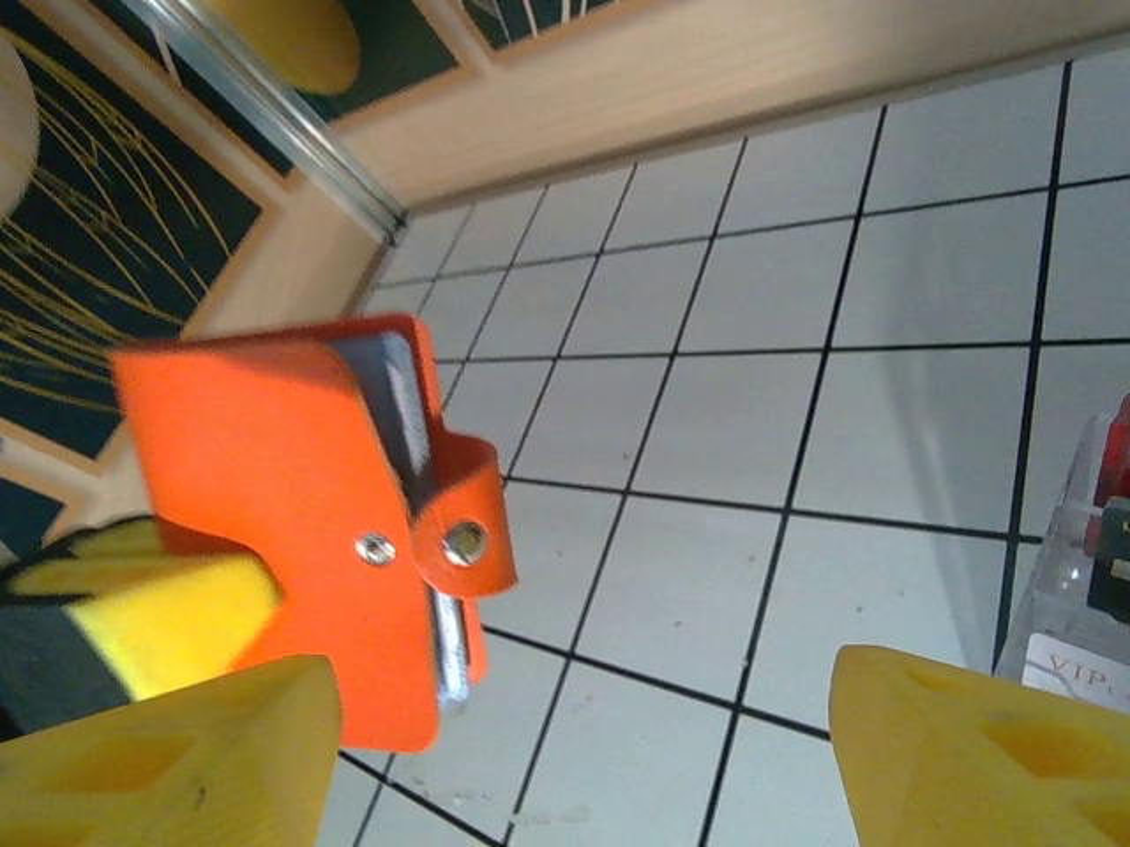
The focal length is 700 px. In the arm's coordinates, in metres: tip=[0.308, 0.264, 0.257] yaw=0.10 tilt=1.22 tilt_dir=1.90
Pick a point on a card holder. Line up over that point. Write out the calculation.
Card holder: pixel (269, 459)
Going straight down, the gripper lands: below the picture
Error right in the picture ≈ -0.072 m
Error up in the picture ≈ 0.061 m
Picture right, in the arm's axes = (cos(yaw), sin(yaw)) = (cos(0.10), sin(0.10)) = (0.995, 0.100)
Picture up, in the arm's axes = (-sin(yaw), cos(yaw)) = (-0.100, 0.995)
Move = error right · picture right + error up · picture up = -0.072 · (0.995, 0.100) + 0.061 · (-0.100, 0.995) = (-0.078, 0.053) m
New position = tip + move = (0.308, 0.264) + (-0.078, 0.053) = (0.230, 0.317) m
Distance to move = √((-0.078)² + 0.053²) = 0.094 m
Lined up before moving (within 0.02 m)? 0.094 ≥ 0.02, so no
